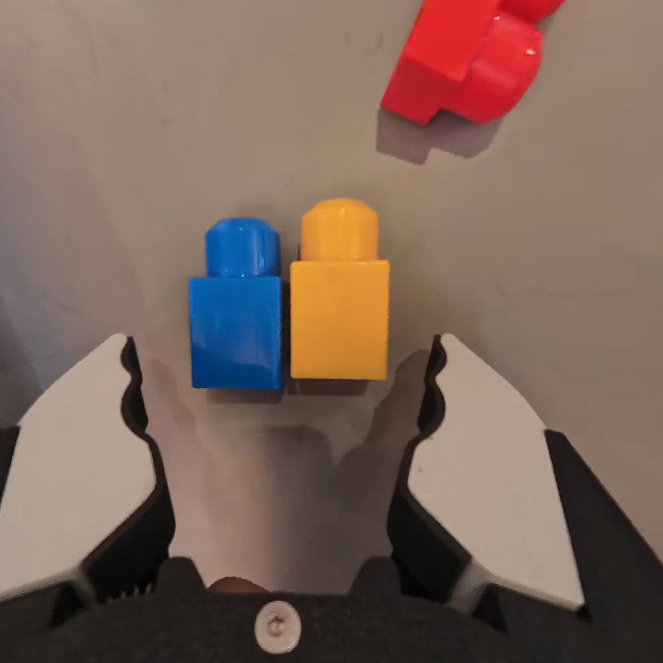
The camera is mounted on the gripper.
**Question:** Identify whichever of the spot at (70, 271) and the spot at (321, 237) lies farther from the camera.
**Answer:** the spot at (70, 271)

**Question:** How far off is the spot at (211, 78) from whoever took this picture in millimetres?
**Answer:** ~151mm

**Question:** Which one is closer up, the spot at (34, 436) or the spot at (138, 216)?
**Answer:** the spot at (34, 436)

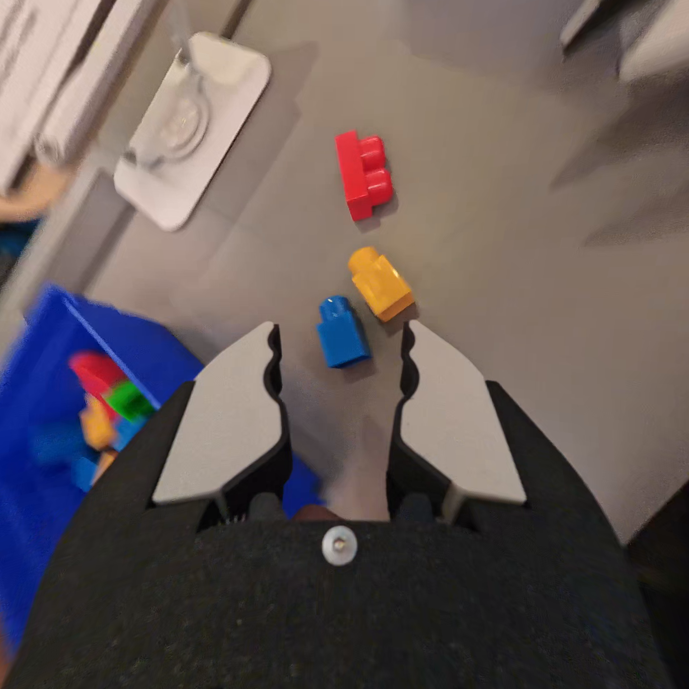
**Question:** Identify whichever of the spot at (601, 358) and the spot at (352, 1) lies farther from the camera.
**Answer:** the spot at (352, 1)

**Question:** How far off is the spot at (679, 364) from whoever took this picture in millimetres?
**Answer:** ~181mm

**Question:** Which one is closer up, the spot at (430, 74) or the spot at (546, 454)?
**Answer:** the spot at (546, 454)

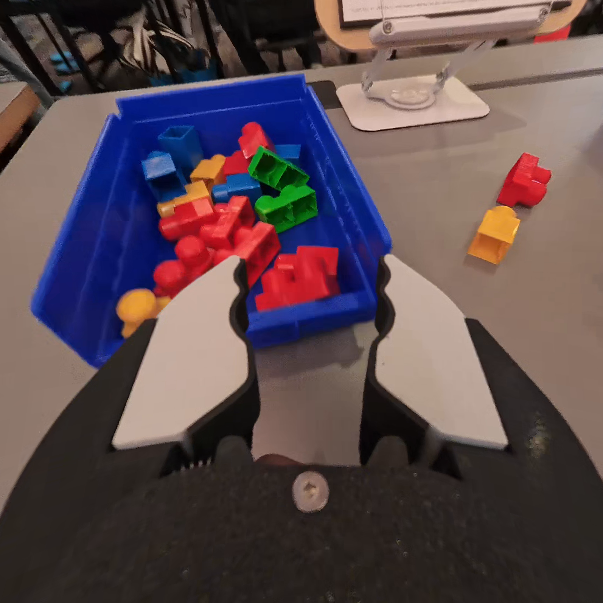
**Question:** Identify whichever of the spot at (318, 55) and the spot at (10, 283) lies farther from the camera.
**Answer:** the spot at (318, 55)

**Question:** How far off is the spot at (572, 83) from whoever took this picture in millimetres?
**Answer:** ~490mm

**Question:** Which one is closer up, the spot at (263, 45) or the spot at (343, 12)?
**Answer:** the spot at (343, 12)

